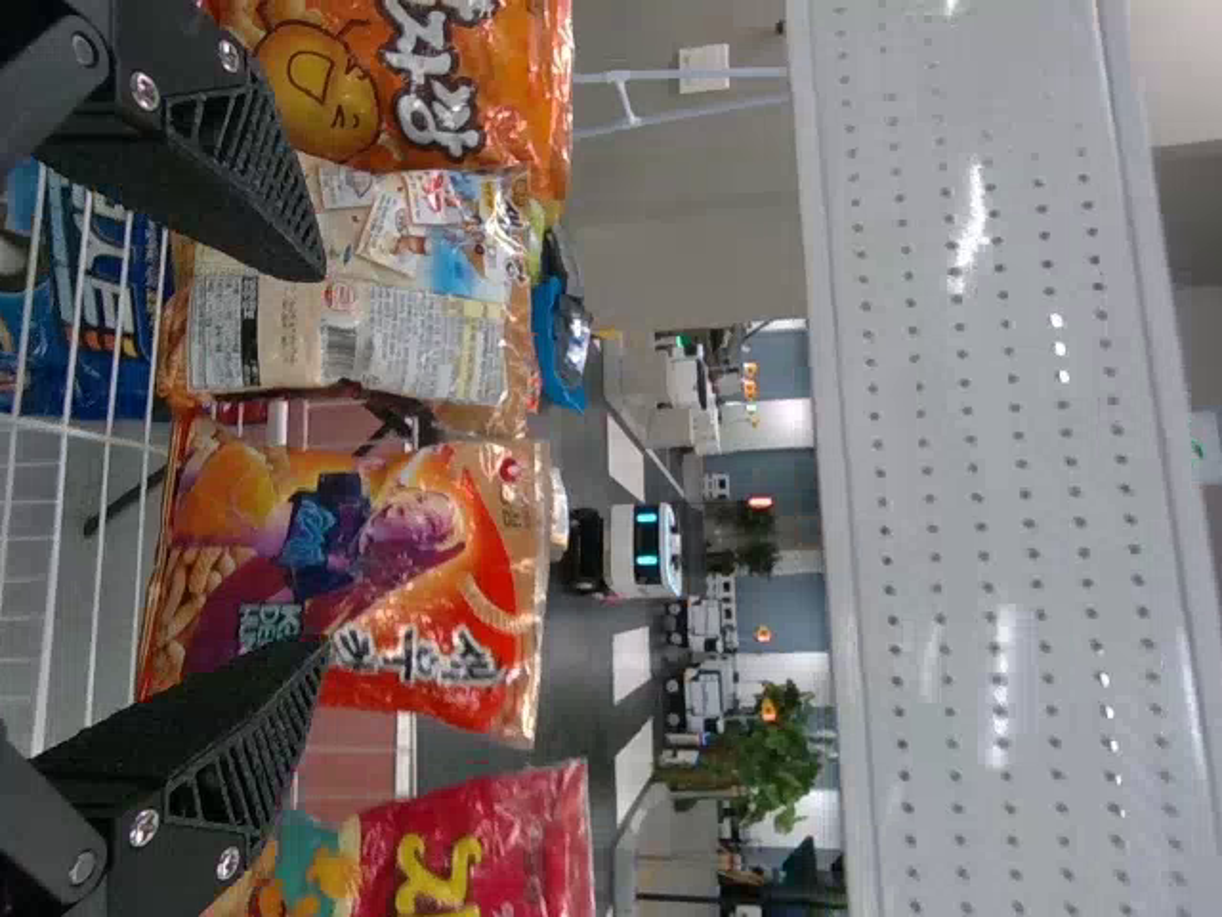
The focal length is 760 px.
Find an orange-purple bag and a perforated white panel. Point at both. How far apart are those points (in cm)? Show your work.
Orange-purple bag: at (344, 572), depth ≈ 37.0 cm
Perforated white panel: at (993, 459), depth ≈ 39.9 cm
Difference in the image plane ≈ 33.9 cm
Depth difference = 39.9 - 37.0 = 2.9 cm
Distance = sqrt(difference in the image plane^2 + depth difference^2) = sqrt(33.9^2 + 2.9^2) = 34.0 cm
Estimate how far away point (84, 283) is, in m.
0.41
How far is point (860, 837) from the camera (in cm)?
37.7
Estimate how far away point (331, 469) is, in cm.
38.9
